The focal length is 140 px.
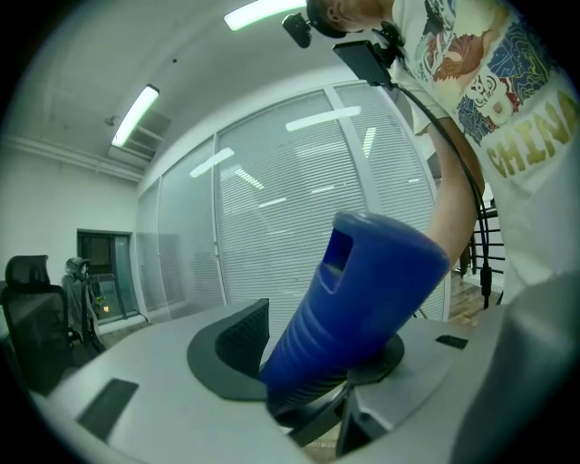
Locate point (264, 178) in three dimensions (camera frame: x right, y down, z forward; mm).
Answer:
(-245, -444, 1017)

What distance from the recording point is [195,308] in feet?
3.88

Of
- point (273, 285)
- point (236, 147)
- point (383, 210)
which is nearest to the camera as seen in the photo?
point (383, 210)

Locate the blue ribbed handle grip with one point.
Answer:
(350, 309)

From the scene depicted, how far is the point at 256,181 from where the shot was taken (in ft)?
3.39

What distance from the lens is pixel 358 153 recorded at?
2.714 ft

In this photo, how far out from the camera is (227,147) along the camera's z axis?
1.15 m

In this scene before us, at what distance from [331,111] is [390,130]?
49.3 cm

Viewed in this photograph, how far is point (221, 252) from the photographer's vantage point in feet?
3.60

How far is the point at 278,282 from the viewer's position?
3.123ft

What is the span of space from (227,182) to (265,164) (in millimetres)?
403

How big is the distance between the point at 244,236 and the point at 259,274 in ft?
1.03

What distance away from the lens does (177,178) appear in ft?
4.46

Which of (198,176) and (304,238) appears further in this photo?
(198,176)

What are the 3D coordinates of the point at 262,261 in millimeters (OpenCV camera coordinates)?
(-245, 203, 991)

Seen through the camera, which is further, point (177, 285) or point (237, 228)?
point (177, 285)

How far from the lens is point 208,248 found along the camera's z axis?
3.708ft

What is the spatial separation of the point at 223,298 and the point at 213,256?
38.3 centimetres
